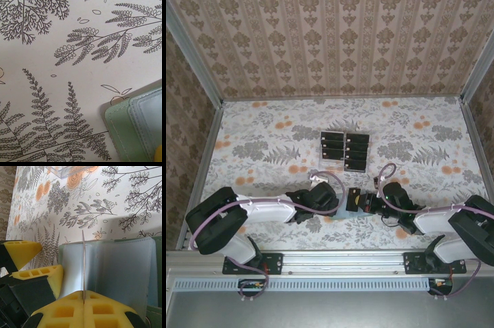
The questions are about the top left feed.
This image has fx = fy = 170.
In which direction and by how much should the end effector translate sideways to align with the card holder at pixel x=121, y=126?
right: 3.0 cm

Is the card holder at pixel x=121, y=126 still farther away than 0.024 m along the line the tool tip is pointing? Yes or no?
no

